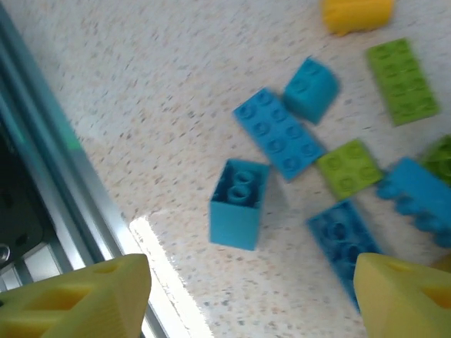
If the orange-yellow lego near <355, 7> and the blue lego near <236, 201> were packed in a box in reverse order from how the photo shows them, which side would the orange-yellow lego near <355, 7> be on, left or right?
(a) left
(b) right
(a)
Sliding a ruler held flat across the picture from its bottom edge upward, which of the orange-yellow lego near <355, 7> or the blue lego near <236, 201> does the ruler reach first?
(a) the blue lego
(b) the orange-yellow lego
(a)
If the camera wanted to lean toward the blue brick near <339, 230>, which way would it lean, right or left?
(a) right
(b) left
(a)
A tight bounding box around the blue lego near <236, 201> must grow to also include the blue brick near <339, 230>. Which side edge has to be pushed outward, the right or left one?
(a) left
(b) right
(b)
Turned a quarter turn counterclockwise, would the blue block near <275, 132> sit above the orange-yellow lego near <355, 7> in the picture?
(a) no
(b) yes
(a)
